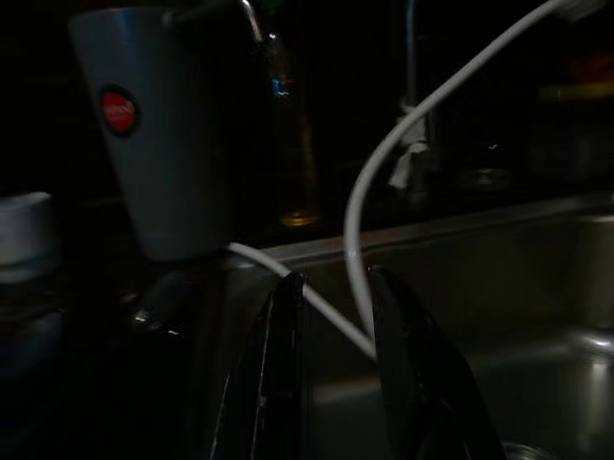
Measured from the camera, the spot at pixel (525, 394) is 45.1 cm away.
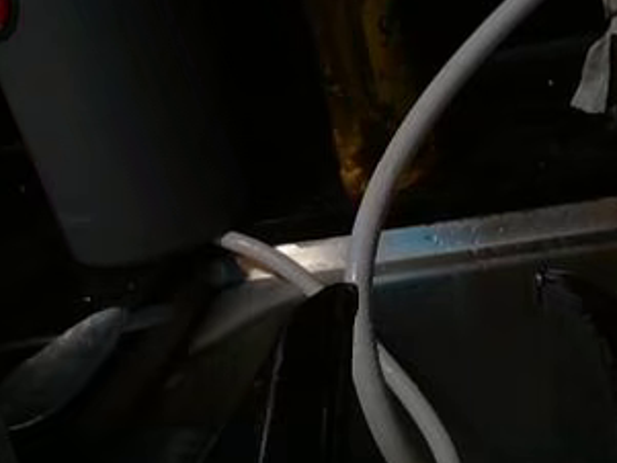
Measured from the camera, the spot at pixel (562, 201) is 44.2 cm away.
